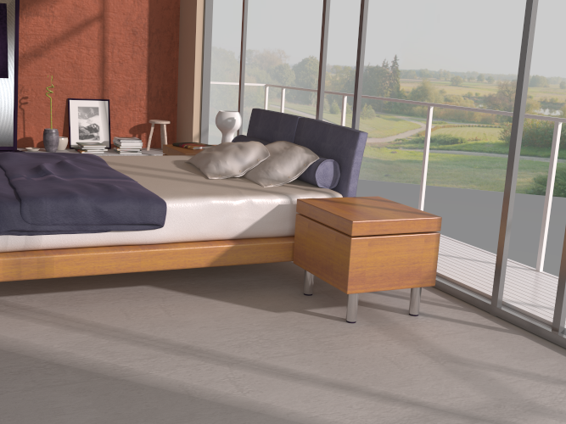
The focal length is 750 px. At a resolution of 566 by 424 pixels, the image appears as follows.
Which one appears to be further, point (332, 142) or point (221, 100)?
point (221, 100)

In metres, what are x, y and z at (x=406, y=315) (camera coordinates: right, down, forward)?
(0.69, 0.57, 4.17)

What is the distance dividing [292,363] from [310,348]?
0.21 meters

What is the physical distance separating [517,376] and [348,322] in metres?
0.93

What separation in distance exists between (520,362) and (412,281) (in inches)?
28.6

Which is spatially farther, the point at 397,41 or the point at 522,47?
the point at 397,41

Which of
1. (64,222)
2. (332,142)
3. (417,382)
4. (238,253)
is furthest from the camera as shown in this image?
(332,142)

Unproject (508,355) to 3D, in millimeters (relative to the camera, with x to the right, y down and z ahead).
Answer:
(1094, 697, 3649)

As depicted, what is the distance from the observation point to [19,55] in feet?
26.2

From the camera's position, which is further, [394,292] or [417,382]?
[394,292]

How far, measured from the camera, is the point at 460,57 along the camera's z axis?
23.8m

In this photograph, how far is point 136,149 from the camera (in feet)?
26.9

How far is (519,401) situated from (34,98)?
654cm

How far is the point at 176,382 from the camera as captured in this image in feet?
10.3

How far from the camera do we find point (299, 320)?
397cm

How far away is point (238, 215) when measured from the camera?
170 inches

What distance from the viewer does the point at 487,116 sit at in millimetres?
23878

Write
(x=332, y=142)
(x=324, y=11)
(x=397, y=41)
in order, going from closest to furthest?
(x=332, y=142)
(x=324, y=11)
(x=397, y=41)

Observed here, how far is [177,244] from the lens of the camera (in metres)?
4.19

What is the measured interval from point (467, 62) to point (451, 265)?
20.0 metres

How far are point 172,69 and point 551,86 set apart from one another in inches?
690

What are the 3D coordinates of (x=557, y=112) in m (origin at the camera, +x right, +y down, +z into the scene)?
(8.48, -3.08, 23.37)

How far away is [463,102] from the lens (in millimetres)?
23968
